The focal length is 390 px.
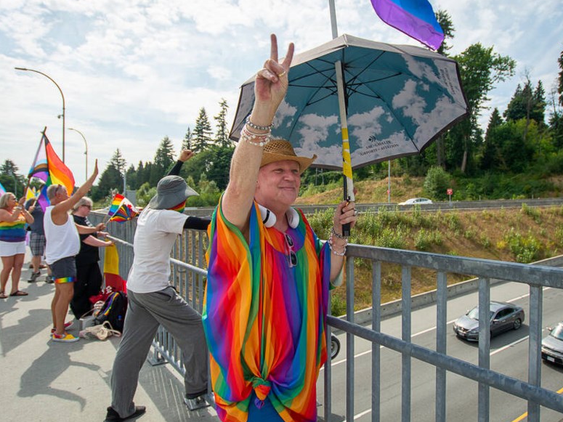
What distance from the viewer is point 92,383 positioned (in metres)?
3.82

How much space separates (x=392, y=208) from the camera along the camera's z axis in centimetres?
2784

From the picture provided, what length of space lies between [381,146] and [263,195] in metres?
1.60

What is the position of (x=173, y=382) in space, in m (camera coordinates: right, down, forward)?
(-1.08, 1.71, 3.80)

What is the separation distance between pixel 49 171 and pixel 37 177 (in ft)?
5.44

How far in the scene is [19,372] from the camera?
160 inches

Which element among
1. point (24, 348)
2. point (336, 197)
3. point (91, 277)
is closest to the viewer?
point (24, 348)

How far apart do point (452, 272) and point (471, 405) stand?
9154 millimetres

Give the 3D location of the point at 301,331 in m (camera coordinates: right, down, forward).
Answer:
(0.10, 0.59, 1.86)

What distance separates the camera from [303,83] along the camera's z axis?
2.83 metres

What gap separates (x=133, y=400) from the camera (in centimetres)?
332

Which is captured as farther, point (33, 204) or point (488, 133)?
point (488, 133)

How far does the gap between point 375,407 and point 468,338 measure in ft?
4.38

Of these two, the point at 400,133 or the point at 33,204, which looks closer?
the point at 400,133

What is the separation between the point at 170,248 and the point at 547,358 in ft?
22.4

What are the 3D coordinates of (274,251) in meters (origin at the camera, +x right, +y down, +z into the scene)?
(-0.03, 0.19, 1.82)

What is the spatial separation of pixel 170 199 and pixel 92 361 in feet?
8.18

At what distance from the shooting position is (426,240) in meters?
20.3

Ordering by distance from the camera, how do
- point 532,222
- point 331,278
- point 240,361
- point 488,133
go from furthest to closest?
point 488,133, point 532,222, point 331,278, point 240,361

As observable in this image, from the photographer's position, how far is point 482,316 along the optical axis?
1.50 metres

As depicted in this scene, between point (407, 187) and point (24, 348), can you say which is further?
point (407, 187)

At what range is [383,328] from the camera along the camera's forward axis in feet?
43.0

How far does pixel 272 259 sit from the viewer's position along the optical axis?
5.90 feet
